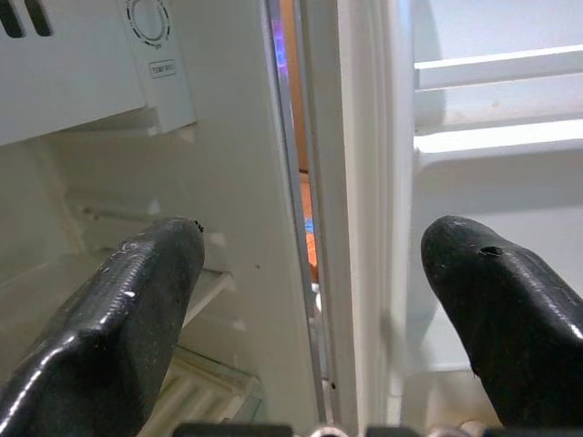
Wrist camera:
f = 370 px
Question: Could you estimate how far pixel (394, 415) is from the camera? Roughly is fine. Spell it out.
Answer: Thirty-two centimetres.

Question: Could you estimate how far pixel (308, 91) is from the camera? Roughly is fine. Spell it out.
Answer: Twenty-seven centimetres.

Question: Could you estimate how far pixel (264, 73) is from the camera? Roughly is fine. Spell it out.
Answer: Twenty-eight centimetres.

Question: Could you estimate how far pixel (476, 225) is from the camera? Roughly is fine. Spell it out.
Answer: Nine centimetres.

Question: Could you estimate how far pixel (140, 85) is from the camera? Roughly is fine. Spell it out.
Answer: Twenty-eight centimetres.

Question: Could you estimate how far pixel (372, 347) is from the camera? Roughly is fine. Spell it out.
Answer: Thirty-one centimetres.

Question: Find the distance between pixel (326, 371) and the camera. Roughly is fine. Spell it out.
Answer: Forty-three centimetres.

